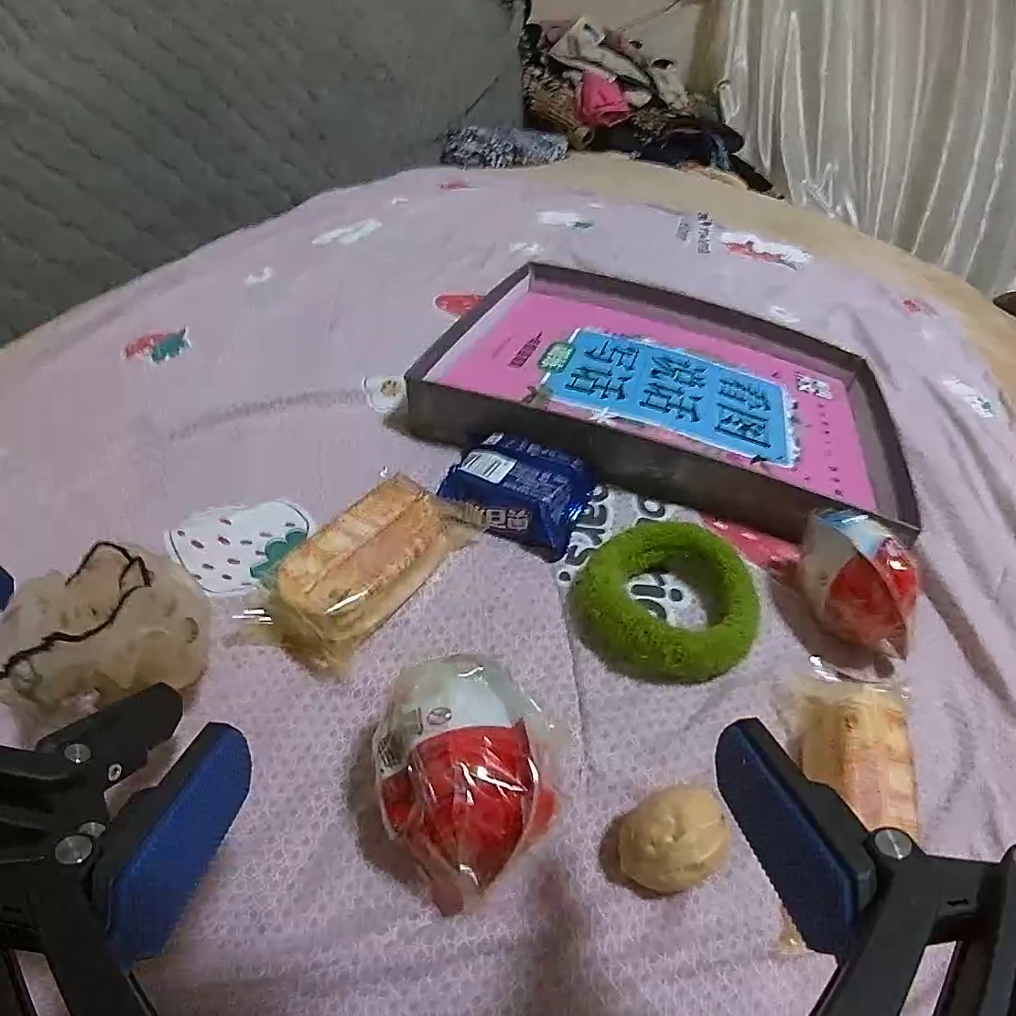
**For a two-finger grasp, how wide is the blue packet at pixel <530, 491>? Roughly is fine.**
60 millimetres

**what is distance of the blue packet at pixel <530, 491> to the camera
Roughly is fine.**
252 millimetres

